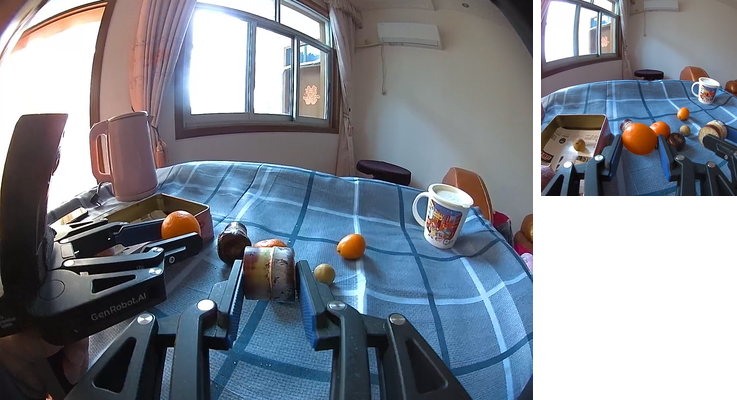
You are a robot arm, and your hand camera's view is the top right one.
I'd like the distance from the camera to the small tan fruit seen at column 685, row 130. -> Approx. 0.223 m.
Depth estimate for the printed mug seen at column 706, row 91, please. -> Approx. 0.371 m.
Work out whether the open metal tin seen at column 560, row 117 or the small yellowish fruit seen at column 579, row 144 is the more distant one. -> The open metal tin.
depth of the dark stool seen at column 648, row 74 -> Approx. 2.031 m.
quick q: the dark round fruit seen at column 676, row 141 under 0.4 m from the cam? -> Yes.
